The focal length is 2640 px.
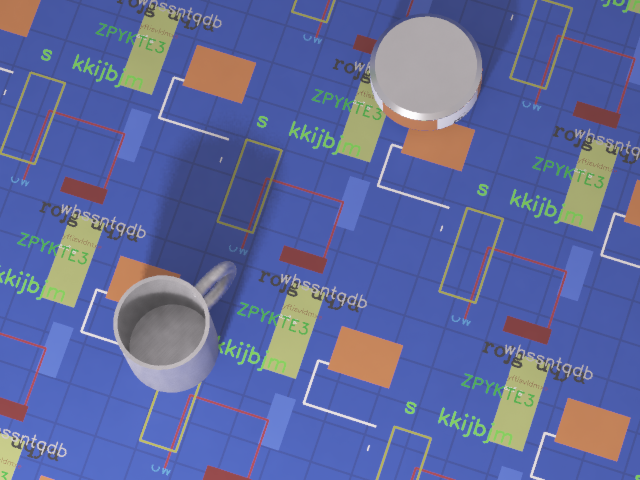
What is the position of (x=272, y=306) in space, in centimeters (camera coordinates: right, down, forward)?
(-3.6, 5.0, 198.0)

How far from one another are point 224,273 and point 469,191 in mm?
207

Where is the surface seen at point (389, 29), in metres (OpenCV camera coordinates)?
(0.053, -0.159, 1.996)

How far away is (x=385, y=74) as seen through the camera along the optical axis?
6.514 ft

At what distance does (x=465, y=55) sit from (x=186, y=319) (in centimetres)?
28.9

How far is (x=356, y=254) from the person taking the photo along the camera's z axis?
1.987m

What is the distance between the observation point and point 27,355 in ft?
6.489

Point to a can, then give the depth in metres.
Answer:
[425,72], 1.984 metres

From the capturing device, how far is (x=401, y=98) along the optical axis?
6.496 ft

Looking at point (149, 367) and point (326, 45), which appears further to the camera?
point (326, 45)

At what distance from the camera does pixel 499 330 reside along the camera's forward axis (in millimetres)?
1968

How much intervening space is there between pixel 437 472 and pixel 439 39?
326 millimetres

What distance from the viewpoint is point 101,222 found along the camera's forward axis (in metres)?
2.002

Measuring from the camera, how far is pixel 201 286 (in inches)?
75.23

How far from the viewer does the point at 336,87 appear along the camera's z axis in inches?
79.58

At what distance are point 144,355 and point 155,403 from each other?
37mm
